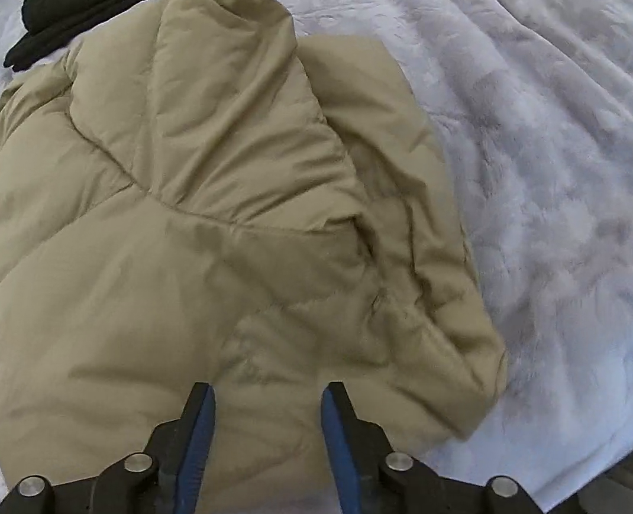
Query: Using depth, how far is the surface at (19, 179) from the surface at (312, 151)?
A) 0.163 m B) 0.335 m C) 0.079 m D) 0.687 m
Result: A
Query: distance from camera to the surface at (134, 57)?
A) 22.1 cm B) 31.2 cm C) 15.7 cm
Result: C
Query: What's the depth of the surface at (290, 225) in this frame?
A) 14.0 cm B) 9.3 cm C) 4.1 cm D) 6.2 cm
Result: A
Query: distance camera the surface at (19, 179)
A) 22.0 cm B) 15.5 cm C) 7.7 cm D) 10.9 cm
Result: B
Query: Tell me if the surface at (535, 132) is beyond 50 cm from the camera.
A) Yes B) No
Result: B
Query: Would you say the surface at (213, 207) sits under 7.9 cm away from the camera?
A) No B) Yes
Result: A
